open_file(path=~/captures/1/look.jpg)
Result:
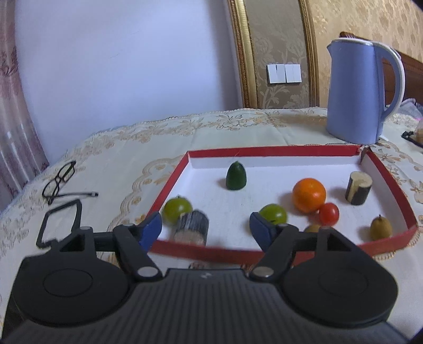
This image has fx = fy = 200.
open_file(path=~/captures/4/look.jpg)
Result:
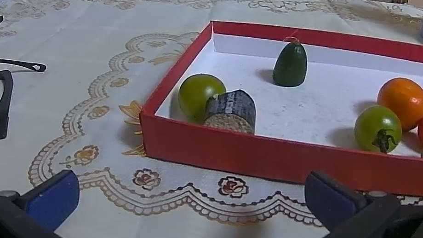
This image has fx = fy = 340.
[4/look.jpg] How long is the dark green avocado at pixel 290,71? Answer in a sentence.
My estimate is 0.041 m.
